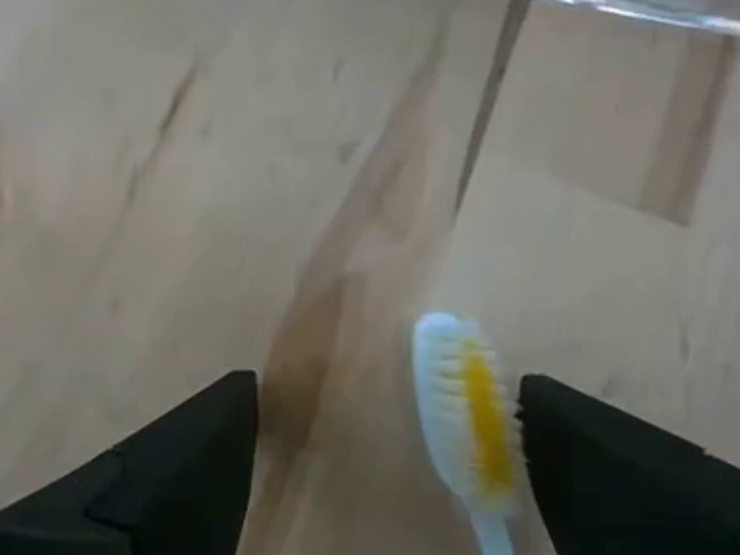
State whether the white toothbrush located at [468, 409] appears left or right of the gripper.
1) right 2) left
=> 1)
